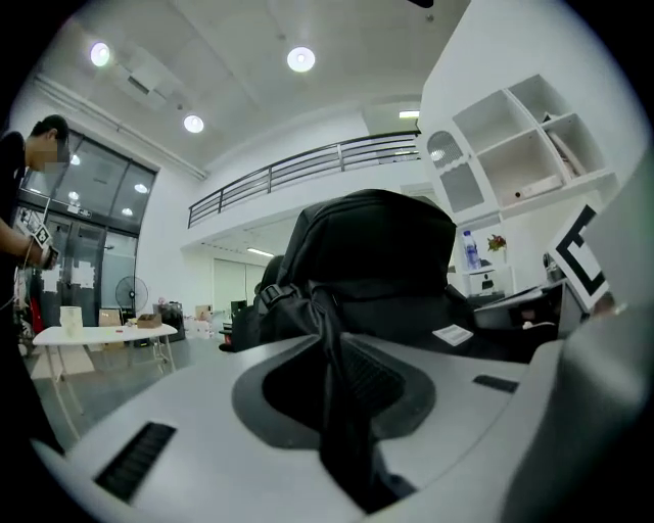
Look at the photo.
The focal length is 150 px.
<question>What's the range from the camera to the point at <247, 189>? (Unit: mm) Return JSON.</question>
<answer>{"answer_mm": 3114}</answer>
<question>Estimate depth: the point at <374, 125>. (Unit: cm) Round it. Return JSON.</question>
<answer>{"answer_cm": 295}</answer>
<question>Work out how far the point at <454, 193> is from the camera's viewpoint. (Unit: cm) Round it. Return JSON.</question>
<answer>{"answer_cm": 66}</answer>
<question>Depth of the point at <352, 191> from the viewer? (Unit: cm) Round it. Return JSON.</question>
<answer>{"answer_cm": 234}</answer>
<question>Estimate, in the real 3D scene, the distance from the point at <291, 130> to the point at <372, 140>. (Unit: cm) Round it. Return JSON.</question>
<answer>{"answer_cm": 216}</answer>
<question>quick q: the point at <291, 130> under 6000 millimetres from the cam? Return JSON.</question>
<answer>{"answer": true}</answer>
